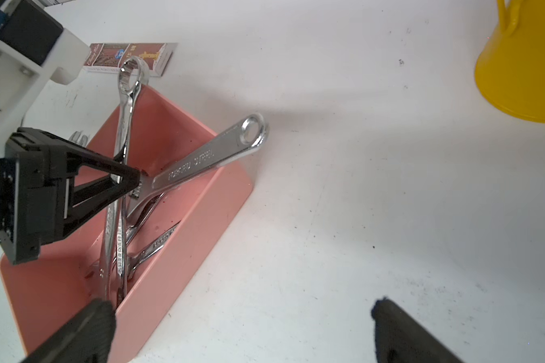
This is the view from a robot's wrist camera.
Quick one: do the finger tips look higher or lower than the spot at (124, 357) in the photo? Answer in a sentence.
In the photo, the finger tips appear higher than the spot at (124, 357).
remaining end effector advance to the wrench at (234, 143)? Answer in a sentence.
Ignoring sideways offset, the wrench at (234, 143) is ahead of the fingertips along the tool axis by 121 mm.
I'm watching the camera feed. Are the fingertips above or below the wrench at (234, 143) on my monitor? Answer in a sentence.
The fingertips appear below the wrench at (234, 143) in the picture.
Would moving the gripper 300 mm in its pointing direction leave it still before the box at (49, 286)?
no
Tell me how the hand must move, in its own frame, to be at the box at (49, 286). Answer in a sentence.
Move the gripper 203 mm to the left, 158 mm down and 142 mm forward.
